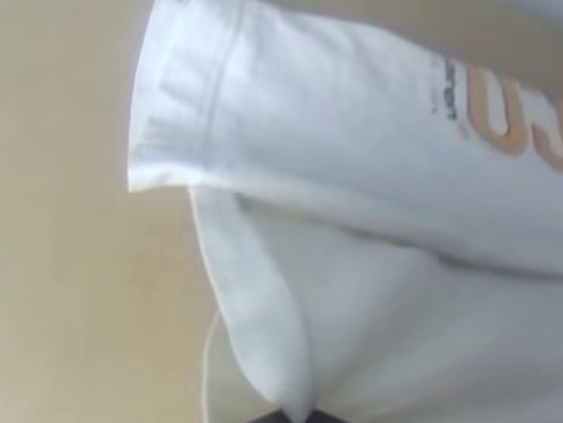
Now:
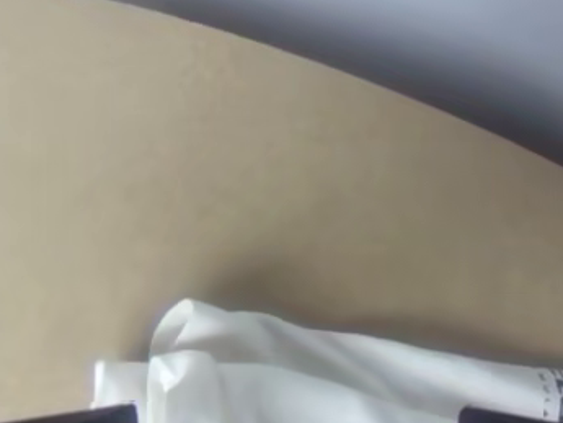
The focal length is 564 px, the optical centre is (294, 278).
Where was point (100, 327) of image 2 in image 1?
[135, 17]
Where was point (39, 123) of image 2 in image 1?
out of view
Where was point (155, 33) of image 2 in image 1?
out of view
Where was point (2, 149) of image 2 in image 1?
out of view
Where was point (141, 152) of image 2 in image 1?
out of view
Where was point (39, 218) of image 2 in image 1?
out of view
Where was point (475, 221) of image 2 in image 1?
out of view
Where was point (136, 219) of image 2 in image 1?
out of view
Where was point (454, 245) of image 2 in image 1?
out of view
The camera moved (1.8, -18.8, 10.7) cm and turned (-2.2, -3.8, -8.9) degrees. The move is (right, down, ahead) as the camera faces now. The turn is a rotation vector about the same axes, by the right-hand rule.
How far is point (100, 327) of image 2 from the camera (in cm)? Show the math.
Same point in image 1: (135, 17)
Lens distortion: too large to triangulate
Estimated depth ≈ 18.0 cm
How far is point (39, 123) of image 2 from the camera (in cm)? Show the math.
Same point in image 1: out of view, so can't triangulate
Estimated depth ≈ 19.2 cm
